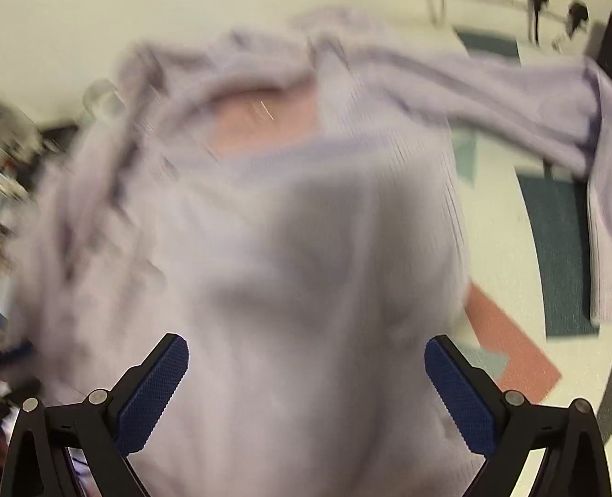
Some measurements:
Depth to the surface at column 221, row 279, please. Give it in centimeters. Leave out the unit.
24.6
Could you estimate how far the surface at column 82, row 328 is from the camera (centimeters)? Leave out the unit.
27.3
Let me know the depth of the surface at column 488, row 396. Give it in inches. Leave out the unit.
2.5
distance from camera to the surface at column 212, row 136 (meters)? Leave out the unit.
0.323
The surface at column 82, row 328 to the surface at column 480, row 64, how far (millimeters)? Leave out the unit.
624
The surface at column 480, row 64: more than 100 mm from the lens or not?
Yes
